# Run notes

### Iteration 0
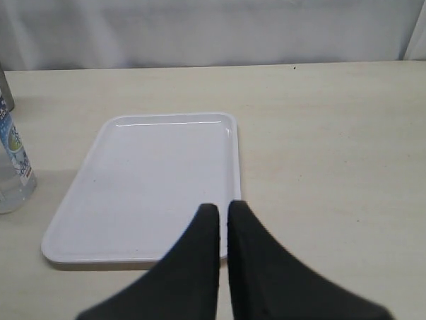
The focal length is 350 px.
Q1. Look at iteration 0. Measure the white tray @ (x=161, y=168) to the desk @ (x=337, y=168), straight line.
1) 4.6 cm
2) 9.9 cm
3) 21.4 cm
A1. 3)

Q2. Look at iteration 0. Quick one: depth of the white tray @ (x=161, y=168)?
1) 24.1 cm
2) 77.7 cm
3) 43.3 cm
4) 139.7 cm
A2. 3)


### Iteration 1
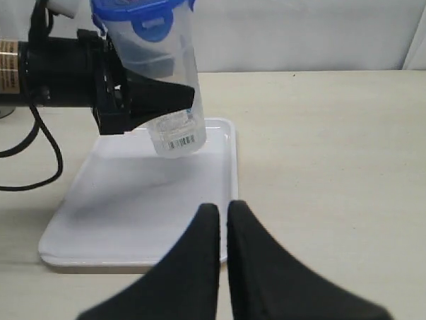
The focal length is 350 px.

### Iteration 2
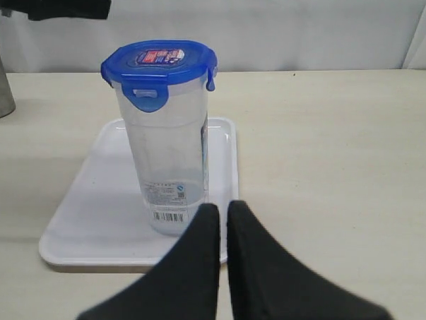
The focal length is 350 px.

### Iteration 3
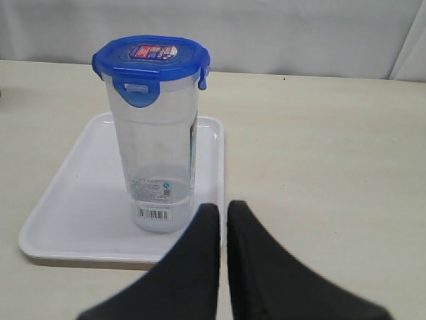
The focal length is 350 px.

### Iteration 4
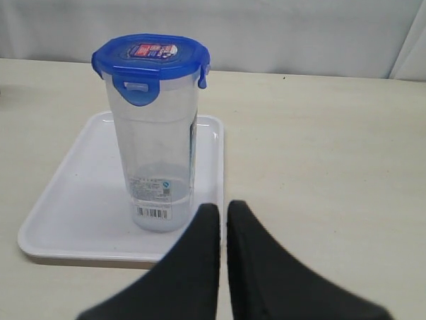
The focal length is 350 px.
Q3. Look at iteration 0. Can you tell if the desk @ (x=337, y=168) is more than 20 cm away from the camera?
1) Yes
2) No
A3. 1)

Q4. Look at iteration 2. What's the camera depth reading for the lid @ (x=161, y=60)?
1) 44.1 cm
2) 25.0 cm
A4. 2)


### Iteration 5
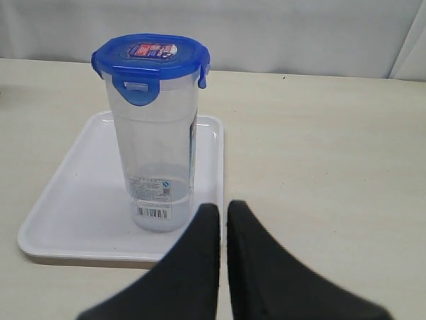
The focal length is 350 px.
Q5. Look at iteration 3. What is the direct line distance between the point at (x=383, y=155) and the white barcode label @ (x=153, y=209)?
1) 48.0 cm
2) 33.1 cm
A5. 2)

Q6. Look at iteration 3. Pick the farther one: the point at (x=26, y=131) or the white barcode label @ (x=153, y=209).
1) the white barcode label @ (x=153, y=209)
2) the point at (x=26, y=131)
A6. 2)

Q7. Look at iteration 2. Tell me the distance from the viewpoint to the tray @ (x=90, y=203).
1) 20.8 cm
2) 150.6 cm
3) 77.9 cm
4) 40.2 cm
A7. 4)

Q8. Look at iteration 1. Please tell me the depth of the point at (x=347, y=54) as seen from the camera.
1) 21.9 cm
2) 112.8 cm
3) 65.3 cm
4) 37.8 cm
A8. 3)

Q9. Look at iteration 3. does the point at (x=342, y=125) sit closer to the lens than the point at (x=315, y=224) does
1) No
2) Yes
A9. 1)

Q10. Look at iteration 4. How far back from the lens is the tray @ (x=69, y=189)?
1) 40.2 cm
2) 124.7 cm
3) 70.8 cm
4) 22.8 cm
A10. 1)

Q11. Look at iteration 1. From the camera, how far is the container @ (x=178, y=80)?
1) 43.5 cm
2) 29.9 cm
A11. 2)

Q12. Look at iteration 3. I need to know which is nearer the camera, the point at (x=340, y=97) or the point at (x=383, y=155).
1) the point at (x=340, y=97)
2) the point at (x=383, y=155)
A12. 2)

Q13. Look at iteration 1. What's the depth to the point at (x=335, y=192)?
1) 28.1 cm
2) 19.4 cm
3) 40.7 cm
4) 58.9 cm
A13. 3)

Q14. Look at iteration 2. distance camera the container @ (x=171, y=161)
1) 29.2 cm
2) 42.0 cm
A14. 1)

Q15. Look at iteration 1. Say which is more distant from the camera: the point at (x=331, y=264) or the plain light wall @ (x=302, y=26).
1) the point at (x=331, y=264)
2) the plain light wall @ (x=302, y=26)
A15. 2)

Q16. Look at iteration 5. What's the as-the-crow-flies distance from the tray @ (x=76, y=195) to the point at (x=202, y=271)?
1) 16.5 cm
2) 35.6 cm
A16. 2)

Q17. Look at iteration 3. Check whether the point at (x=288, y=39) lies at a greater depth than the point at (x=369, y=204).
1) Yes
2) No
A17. 1)

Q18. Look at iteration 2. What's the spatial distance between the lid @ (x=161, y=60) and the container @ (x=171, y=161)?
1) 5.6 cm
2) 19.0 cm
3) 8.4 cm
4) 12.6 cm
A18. 3)

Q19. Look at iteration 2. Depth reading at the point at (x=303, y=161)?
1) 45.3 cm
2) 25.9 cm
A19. 1)

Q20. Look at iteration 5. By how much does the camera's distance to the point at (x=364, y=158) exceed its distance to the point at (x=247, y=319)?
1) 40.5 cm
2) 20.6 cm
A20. 1)

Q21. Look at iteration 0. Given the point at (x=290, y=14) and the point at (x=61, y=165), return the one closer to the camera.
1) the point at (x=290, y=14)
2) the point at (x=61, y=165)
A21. 2)

